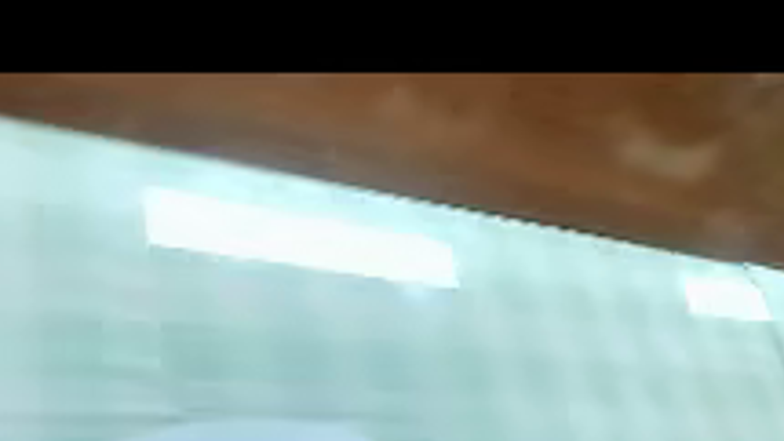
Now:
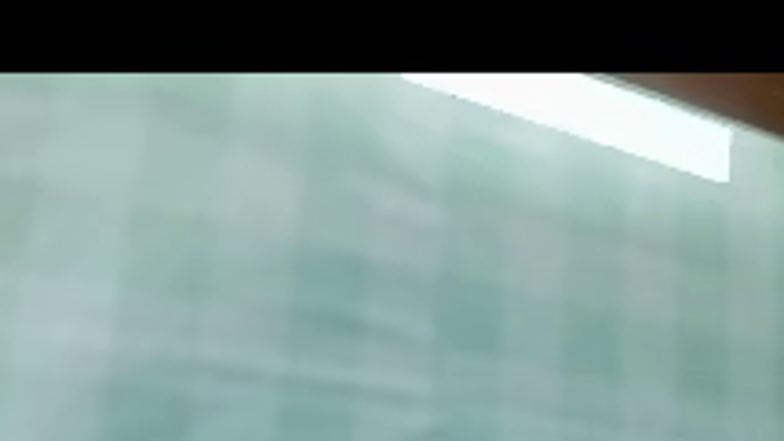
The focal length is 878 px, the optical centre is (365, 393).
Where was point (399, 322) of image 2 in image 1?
[142, 370]
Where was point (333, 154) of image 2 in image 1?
[63, 247]
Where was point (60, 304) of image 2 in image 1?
out of view
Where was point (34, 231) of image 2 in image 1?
out of view
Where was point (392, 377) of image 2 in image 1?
[143, 412]
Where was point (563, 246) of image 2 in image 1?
[266, 296]
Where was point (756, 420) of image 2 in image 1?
[448, 409]
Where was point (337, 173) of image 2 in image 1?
[69, 260]
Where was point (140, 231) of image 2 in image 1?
out of view
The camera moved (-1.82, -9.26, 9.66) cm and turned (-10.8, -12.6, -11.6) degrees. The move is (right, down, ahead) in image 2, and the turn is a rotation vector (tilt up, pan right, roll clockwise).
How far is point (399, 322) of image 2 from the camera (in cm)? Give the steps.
In image 1: (142, 370)
Lens distortion: small
With the camera's turn undone = (142, 370) rotated by (10.8, 12.6, 11.6) degrees = (362, 180)
Parallax in y = 180 - 322 = -142 px
Pixels from centre = 180 - 393 = -213 px
Depth = (focal length * move down - pixels from centre * move ahead) / parallax = (878 * (-9.26) - (-213) * 9.66) / (-142) = (-8130.28 - (-2057.58)) / (-142) = -6072.7 / (-142) = 42.8 cm
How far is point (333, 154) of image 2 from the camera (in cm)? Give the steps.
In image 1: (63, 247)
Lens distortion: small
With the camera's turn undone = (63, 247) rotated by (10.8, 12.6, 11.6) degrees = (307, 41)
Parallax in y = 41 - 154 = -113 px
Pixels from centre = 41 - 393 = -352 px
Depth = (focal length * move down - pixels from centre * move ahead) / parallax = (878 * (-9.26) - (-352) * 9.66) / (-113) = (-8130.28 - (-3400.32)) / (-113) = -4729.96 / (-113) = 41.9 cm
